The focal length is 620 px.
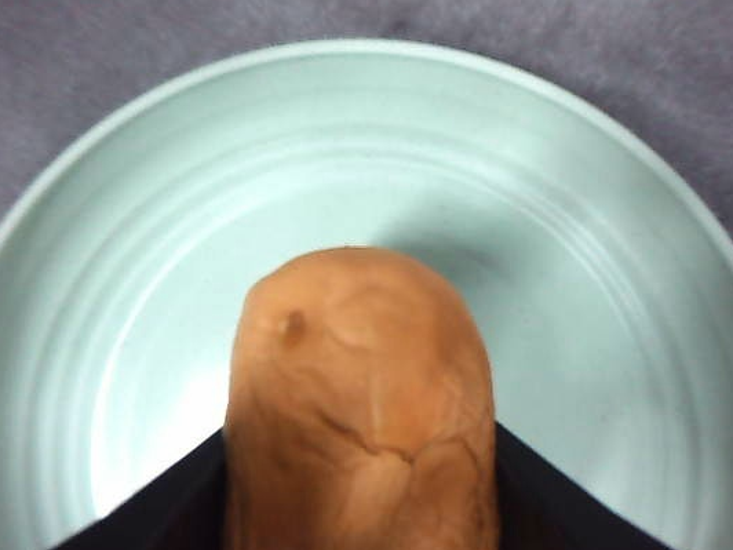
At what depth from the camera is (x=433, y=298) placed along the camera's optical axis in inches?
4.30

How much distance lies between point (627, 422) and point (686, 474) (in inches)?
0.68

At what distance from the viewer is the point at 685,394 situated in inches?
5.88

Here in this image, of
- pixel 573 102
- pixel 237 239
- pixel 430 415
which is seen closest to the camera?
pixel 430 415

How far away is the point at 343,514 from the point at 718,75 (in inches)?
5.96

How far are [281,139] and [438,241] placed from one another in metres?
0.048

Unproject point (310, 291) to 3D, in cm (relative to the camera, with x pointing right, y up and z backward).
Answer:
(-1.0, -0.3, -10.7)

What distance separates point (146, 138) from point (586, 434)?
0.131 metres

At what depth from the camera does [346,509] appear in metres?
0.093

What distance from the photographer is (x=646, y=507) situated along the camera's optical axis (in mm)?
151

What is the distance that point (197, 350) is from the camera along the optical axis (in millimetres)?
164

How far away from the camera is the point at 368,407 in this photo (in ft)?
0.310

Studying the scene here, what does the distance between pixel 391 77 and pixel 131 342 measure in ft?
0.314

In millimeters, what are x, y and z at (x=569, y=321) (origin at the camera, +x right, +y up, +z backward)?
(51, -12, -157)

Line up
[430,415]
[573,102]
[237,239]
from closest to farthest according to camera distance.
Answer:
[430,415] → [573,102] → [237,239]

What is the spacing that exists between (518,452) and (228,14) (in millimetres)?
143

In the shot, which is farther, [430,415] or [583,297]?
[583,297]

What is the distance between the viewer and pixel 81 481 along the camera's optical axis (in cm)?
16.3

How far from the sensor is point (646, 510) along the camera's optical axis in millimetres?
151

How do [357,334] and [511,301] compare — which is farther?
[511,301]

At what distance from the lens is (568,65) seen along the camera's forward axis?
0.562ft

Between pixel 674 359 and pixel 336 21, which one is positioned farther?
pixel 336 21

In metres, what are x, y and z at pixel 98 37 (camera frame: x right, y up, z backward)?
(-0.078, 0.069, -0.182)
